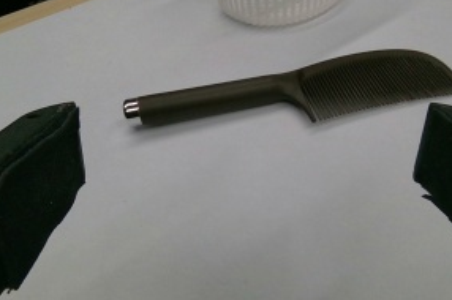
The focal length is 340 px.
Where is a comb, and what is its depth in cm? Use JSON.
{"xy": [301, 86], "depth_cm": 22.7}
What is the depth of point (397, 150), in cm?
19.1
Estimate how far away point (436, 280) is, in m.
0.143
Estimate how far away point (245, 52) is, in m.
0.271
